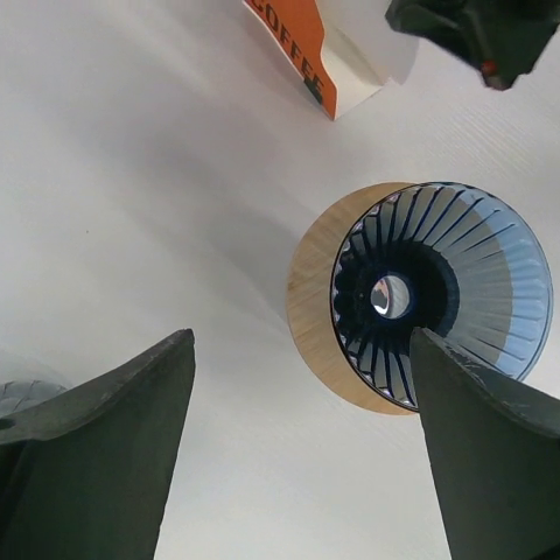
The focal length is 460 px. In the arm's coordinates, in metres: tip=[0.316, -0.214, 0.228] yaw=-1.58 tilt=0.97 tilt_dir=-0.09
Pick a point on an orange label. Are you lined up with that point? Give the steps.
Orange label: at (292, 20)
Spot straight below the gripper: (272, 329)
Offset right in the picture ≈ 0.012 m
Offset up in the picture ≈ 0.223 m
Picture right, in the arm's axes = (cos(yaw), sin(yaw)) = (cos(-1.58), sin(-1.58)) = (-0.009, -1.000)
Picture up, in the arm's axes = (-sin(yaw), cos(yaw)) = (1.000, -0.009)
Move = offset right × picture right + offset up × picture up = 0.012 × (-0.009, -1.000) + 0.223 × (1.000, -0.009) = (0.223, -0.014) m
Goal = tip + move = (0.316, -0.214) + (0.223, -0.014) = (0.539, -0.228) m
Length of the move = √(0.223² + (-0.014)²) = 0.223 m
Lined up (within 0.02 m)? 0.223 ≥ 0.02, so no
